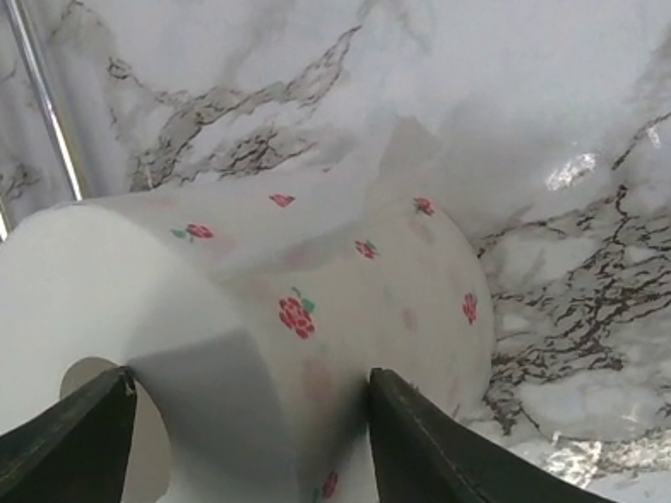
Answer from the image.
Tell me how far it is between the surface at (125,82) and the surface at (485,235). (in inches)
Going straight from the surface at (125,82) to the surface at (485,235) covers 6.5 inches.

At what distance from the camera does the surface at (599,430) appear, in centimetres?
The range from the camera to the surface at (599,430) is 21.0 centimetres.

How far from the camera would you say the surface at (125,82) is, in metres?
The surface at (125,82) has a depth from the camera of 0.284 metres.

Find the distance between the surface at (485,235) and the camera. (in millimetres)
Relative to the camera, the surface at (485,235) sits at a depth of 218 millimetres.

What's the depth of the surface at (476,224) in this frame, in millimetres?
The estimated depth of the surface at (476,224) from the camera is 218 millimetres.

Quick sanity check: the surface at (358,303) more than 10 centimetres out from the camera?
Yes

